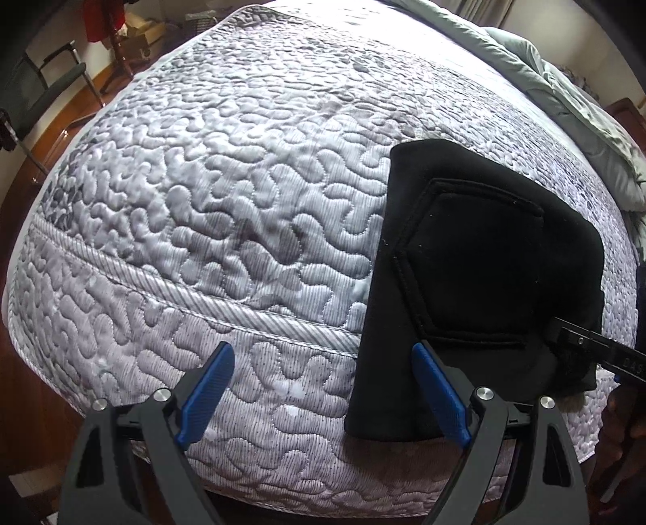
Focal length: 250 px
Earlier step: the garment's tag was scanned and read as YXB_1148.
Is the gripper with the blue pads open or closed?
The gripper is open.
Could you estimate how far point (324,399) is from the camera?
141 mm
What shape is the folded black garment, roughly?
Roughly rectangular
Which object lies further away from the lens, point (395,251) or point (338,284)?
Point (338,284)
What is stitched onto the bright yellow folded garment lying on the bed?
The folded garment is black, not yellow.
depth from camera for the black pants at (477,267)
117 mm
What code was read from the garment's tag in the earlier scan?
YXB_1148
